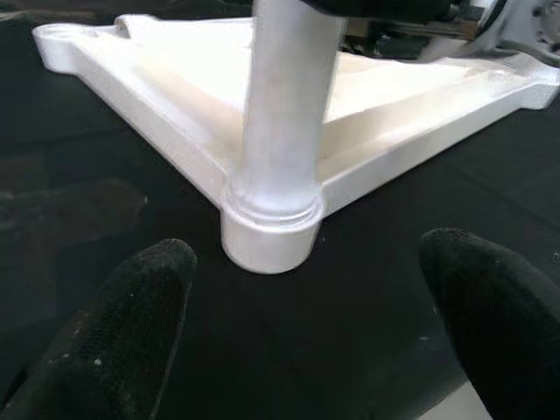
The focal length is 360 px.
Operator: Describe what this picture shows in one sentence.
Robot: A white frame with a round upright post at its near corner sits on a dark surface, with two black gripper fingers in the foreground and part of some dark and grey machinery at the top right.
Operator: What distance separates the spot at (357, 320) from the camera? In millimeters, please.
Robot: 174 mm or so.
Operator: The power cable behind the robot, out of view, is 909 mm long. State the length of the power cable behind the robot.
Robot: The power cable is 909 mm long.
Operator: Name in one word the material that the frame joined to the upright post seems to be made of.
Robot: Plastic
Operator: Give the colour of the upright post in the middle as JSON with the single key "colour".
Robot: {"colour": "white"}
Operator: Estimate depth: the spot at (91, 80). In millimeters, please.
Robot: The spot at (91, 80) sits about 328 mm away.
